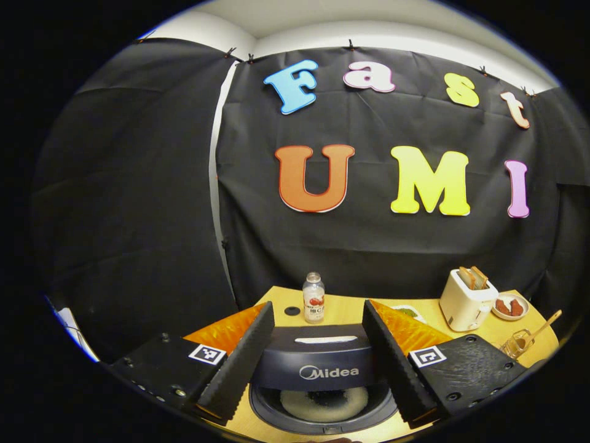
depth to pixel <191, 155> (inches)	28.7
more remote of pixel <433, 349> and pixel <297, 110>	pixel <297, 110>
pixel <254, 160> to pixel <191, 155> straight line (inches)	11.5
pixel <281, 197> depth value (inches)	32.1
